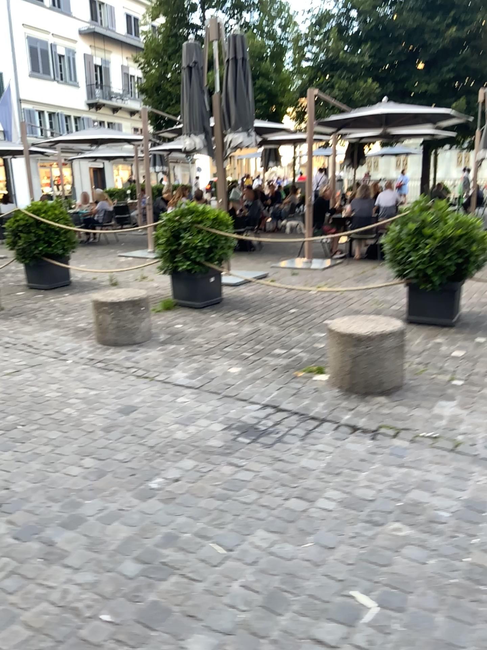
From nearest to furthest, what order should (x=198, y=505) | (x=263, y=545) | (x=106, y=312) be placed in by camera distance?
1. (x=263, y=545)
2. (x=198, y=505)
3. (x=106, y=312)

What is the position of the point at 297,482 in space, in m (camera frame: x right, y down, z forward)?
(0.24, 0.74, 2.45)

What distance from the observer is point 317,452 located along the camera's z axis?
2.75m

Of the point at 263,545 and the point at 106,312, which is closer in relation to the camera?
the point at 263,545

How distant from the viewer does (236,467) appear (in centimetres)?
260

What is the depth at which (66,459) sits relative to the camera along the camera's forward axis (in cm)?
269

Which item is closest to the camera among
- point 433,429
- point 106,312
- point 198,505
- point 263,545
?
point 263,545

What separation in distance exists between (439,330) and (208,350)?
205 cm

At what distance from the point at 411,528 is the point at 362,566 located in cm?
32

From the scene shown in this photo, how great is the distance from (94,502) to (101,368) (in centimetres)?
184

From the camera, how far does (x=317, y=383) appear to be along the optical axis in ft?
12.1

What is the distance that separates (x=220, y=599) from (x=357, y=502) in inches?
30.7

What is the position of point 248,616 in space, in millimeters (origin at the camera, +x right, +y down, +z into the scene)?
(19, 917, 1674)

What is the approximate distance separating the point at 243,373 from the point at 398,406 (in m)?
1.14

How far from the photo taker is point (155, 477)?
2510mm

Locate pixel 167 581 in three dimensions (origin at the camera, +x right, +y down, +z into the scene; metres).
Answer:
(-0.25, 0.89, 1.84)

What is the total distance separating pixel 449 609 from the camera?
170 cm

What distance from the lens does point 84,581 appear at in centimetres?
185

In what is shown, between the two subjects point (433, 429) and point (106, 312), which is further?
point (106, 312)

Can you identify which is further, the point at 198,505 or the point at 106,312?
the point at 106,312

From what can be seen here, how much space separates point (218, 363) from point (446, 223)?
2442mm

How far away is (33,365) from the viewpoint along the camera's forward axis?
162 inches

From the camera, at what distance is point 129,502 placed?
90.7 inches
